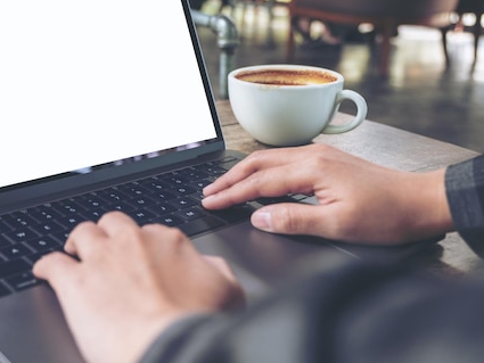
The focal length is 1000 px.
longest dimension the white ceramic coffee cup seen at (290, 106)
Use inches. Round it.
5 in
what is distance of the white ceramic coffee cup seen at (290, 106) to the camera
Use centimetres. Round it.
85 cm
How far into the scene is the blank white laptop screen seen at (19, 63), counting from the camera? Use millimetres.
757 mm
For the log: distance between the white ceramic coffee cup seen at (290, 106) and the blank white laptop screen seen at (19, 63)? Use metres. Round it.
0.24 m
